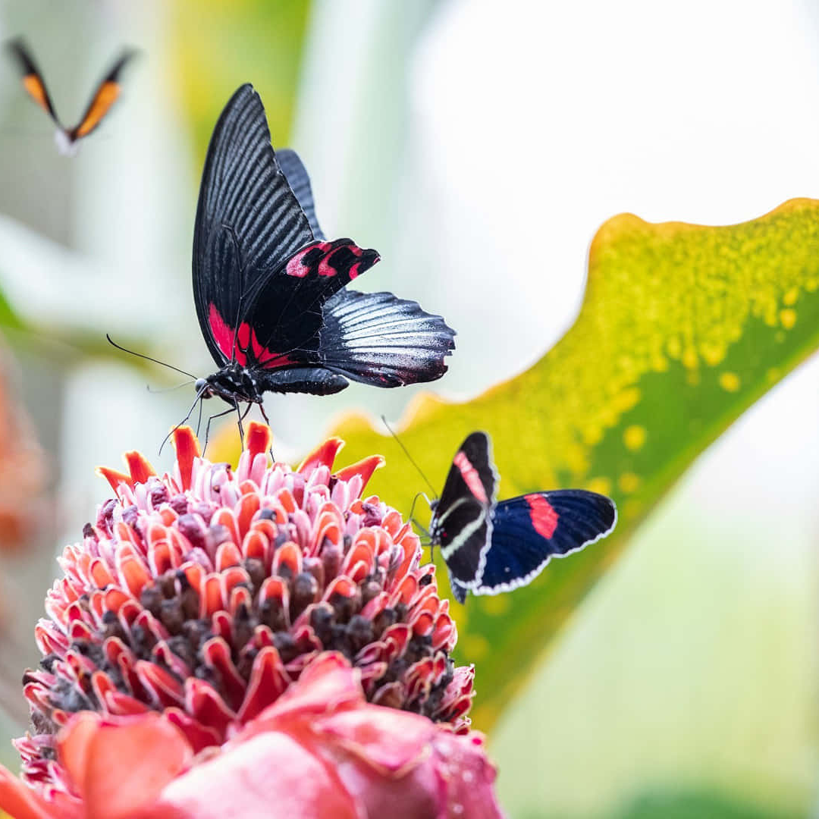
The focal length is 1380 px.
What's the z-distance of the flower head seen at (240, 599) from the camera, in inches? Roughly 11.8 in
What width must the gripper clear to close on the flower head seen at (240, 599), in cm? Roughly 8.8 cm
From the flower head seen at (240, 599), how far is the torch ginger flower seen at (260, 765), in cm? Roughly 4.0 cm
